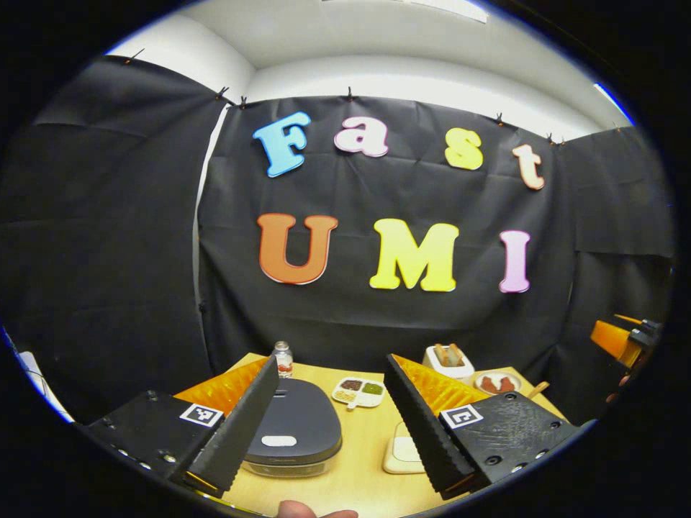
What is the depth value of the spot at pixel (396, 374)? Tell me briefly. The spot at pixel (396, 374) sits 118 millimetres from the camera.
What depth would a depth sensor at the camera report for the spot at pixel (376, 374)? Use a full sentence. The range from the camera to the spot at pixel (376, 374) is 709 millimetres.
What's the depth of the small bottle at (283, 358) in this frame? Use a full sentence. From the viewpoint of this photo, the small bottle at (283, 358) is 555 millimetres away.
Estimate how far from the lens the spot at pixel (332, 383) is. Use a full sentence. The camera is separated from the spot at pixel (332, 383) by 635 millimetres.
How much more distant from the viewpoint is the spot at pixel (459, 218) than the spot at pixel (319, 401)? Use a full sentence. The distance from the camera to the spot at pixel (459, 218) minus the distance to the spot at pixel (319, 401) comes out to 477 millimetres.
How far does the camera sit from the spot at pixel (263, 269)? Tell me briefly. The depth of the spot at pixel (263, 269) is 840 millimetres.
